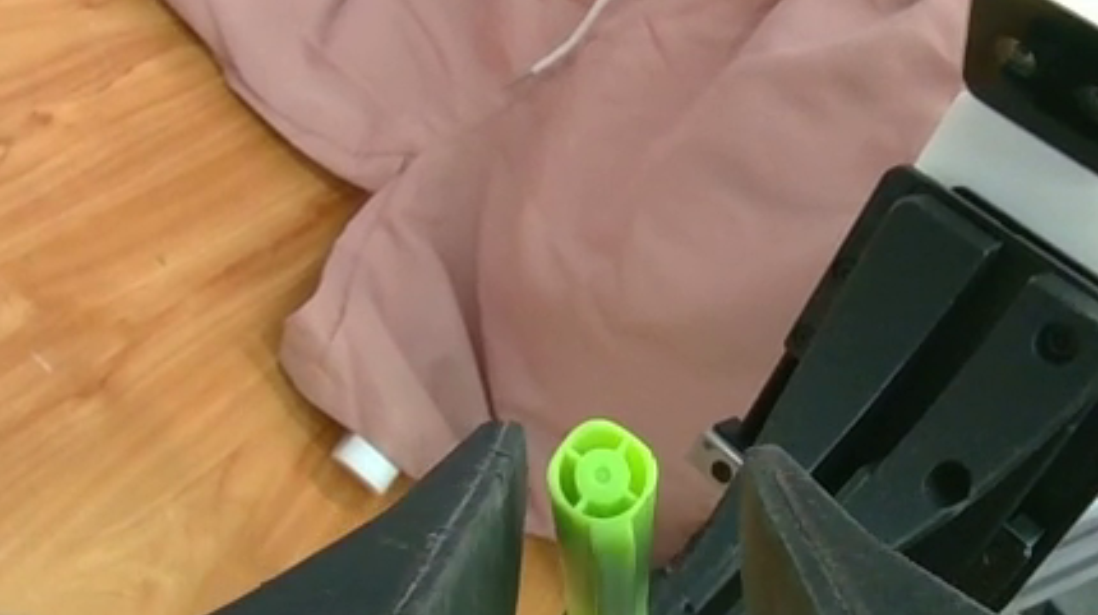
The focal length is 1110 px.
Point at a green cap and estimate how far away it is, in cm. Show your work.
Pixel: (601, 475)
Edge pixels: (555, 532), (649, 540)
Span in the image = √((649 − 555)² + (540 − 532)²) = 94 px
Physical span ≈ 1.1 cm
Distance = focal length × physical span / span in the image = 1110 × 1.1 / 94 = 13.0 cm
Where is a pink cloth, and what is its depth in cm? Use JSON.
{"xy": [616, 200], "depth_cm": 54.6}
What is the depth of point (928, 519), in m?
0.205
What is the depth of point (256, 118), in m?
0.643
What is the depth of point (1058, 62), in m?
0.203
